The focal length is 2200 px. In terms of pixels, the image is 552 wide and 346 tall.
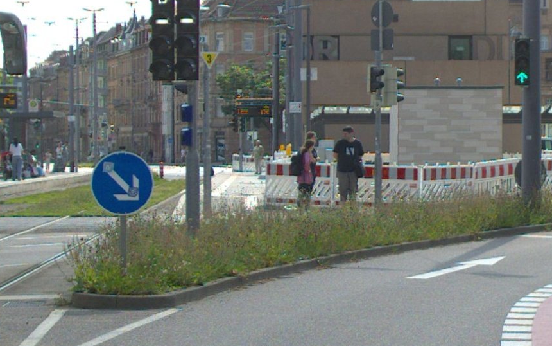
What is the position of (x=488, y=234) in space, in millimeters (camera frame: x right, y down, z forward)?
(3220, 927, 33255)

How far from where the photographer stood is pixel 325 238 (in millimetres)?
27167

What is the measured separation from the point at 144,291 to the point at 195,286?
76 cm

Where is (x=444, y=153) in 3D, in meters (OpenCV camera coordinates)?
(4.34, -0.50, 56.64)

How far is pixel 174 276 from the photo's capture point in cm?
2113

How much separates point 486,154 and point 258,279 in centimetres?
3402

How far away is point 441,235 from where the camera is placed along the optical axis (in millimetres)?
31358

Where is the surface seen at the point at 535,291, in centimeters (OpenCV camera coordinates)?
(280, 126, 2363)

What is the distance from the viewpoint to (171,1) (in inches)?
986

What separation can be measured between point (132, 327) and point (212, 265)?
3251mm

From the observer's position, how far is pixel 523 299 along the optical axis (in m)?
22.3

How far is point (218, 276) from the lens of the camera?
2181cm

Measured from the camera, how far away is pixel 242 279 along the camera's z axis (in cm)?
2282

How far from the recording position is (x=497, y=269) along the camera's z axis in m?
27.1

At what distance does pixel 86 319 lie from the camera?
19.0 m
